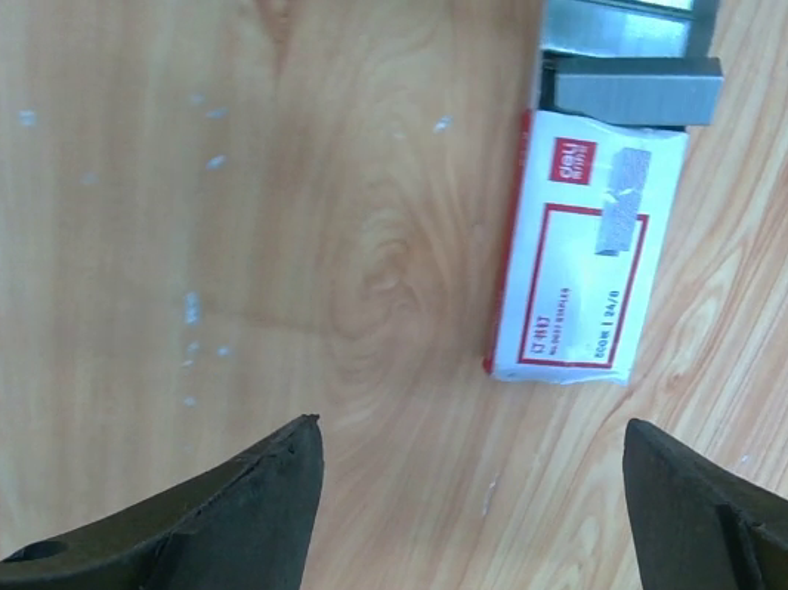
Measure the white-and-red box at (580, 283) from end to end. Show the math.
Physical size: about 6.6 cm
Opposite edges: (565, 382), (606, 125)
Size in pixels = sqrt((606 - 565)^2 + (382 - 125)^2) = 260 px
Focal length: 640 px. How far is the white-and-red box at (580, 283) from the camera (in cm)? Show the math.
Depth = focal length * physical size / size in pixels = 640 * 6.6 / 260 = 16.2 cm
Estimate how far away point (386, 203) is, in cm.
15.9
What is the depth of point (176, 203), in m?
0.152
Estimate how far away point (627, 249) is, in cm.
15.9
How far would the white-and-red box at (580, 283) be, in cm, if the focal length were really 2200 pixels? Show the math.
Depth = focal length * physical size / size in pixels = 2200 * 6.6 / 260 = 55.8 cm
